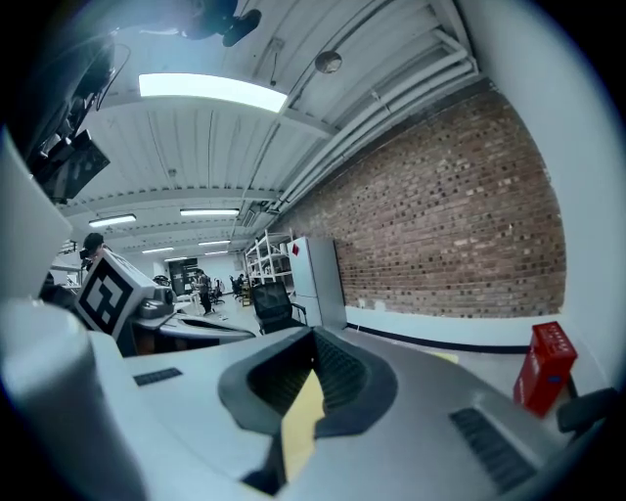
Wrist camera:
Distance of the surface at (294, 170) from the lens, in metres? around 2.48 m
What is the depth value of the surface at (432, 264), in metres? around 1.23 m
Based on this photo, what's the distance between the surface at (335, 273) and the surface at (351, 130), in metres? around 1.86 m
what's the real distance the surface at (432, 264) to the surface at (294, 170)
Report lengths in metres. around 2.55 m
